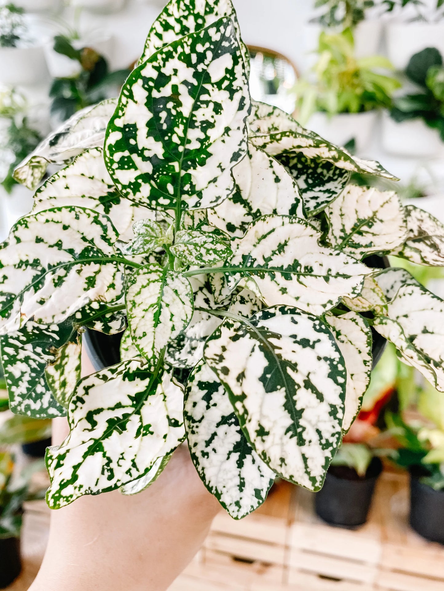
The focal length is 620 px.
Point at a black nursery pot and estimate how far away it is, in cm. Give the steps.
Location: (347, 495)
Endpoints: (325, 520), (378, 458)
Size in pixels = √((378 − 325)² + (520 − 458)²) = 82 px
True size ≈ 14.7 cm
Distance = focal length × true size ÷ size in pixels = 620 × 14.7 ÷ 82 = 111.1 cm
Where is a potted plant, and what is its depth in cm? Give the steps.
Location: (344, 92)
Endpoints: (344, 144), (346, 29)
Size in pixels = √((346 − 344)² + (144 − 29)²) = 115 px
True size ≈ 22.2 cm
Distance = focal length × true size ÷ size in pixels = 620 × 22.2 ÷ 115 = 119.7 cm
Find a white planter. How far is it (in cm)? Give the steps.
Location: (73, 65)
Endpoints: (48, 67), (112, 40)
Size in pixels = √((112 − 48)² + (67 − 40)²) = 69 px
True size ≈ 15.7 cm
Distance = focal length × true size ÷ size in pixels = 620 × 15.7 ÷ 69 = 141.1 cm
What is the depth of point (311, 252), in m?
0.560
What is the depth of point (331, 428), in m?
0.526
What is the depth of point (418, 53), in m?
1.152
